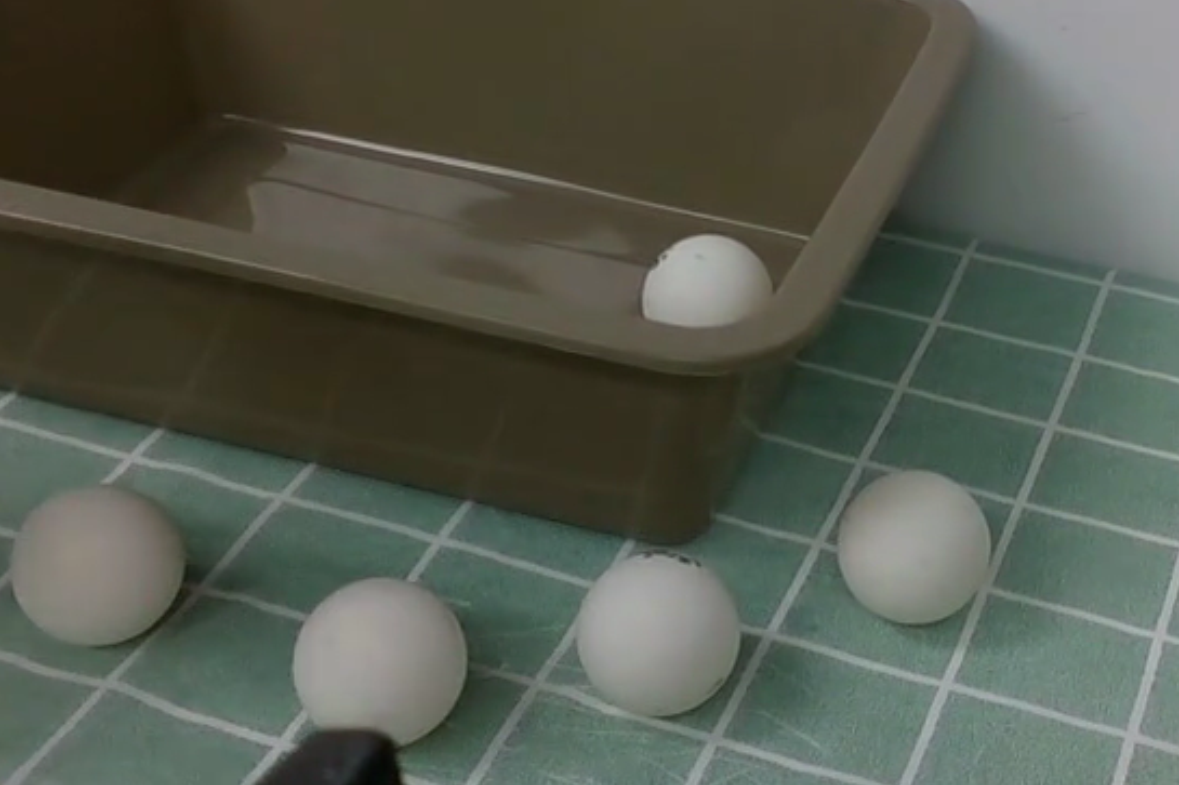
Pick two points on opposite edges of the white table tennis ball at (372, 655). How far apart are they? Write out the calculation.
Actual size ≈ 4.0 cm
Edges: (296, 639), (463, 676)
Apparent size = √((463 - 296)² + (676 - 639)²) = 171 px
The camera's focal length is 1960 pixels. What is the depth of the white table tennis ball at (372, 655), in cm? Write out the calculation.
Distance = focal length · actual size / apparent size = 1960 · 4.0 / 171 = 45.8 cm
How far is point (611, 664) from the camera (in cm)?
47.2
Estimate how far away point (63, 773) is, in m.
0.462
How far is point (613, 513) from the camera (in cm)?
53.0
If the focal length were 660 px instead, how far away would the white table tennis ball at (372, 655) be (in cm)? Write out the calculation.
Distance = focal length · actual size / apparent size = 660 · 4.0 / 171 = 15.4 cm
